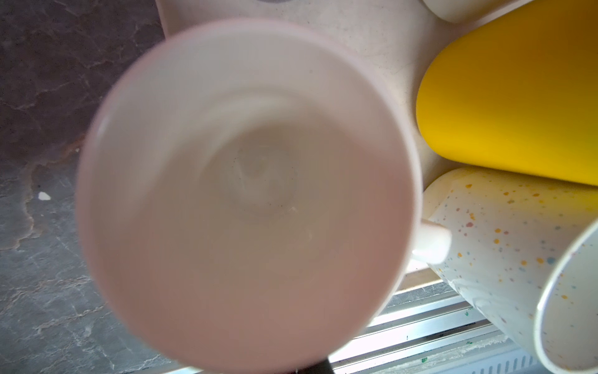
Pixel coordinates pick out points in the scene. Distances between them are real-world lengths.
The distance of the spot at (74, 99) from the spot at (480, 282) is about 0.257 m.
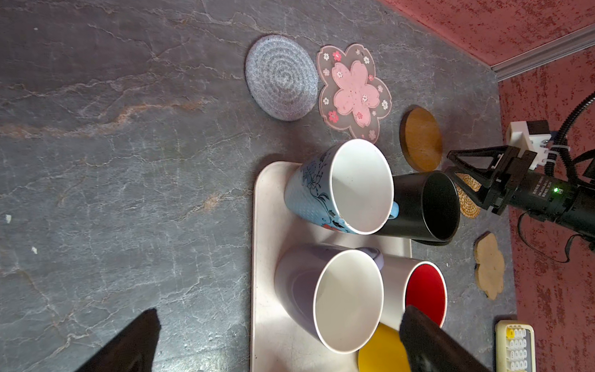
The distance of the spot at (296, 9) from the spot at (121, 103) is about 0.261 m.
